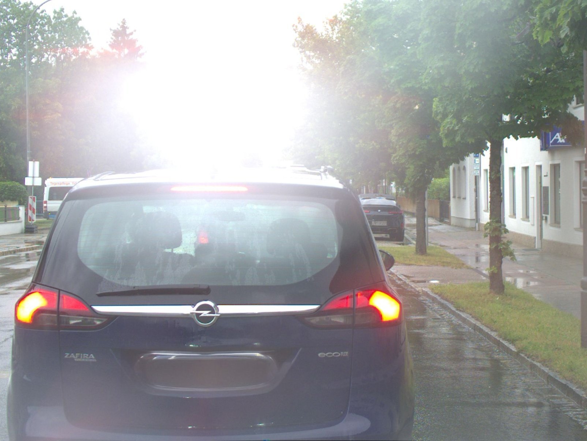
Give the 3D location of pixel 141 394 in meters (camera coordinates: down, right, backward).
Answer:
(0.69, -0.61, -5.02)

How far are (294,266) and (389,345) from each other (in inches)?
19.7

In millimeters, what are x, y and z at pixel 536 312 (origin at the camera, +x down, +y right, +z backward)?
(1153, 3071, -15833)

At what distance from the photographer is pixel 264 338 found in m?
5.03

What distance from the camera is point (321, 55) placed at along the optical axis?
60378 millimetres

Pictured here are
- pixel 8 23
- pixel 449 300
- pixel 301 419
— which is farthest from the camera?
pixel 8 23

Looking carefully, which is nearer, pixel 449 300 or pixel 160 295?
pixel 160 295

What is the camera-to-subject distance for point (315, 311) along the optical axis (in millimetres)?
5108

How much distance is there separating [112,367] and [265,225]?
827 millimetres

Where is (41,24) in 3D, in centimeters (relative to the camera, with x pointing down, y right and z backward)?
(-893, -1156, -5786)

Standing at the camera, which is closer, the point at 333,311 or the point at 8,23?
the point at 333,311

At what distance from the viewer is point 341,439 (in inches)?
200

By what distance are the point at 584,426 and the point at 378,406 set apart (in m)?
3.61

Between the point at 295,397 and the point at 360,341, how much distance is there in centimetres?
35

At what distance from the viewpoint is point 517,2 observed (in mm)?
15519

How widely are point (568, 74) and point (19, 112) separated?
43.8 meters

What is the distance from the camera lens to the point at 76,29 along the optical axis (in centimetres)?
5915

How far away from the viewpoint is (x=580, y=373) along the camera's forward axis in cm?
997

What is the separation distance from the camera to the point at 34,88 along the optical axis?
5836cm

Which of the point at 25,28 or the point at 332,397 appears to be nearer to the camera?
the point at 332,397

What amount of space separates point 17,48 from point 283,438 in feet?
191

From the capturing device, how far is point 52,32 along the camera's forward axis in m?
58.6

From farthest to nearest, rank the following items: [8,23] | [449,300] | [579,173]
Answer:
[8,23]
[579,173]
[449,300]
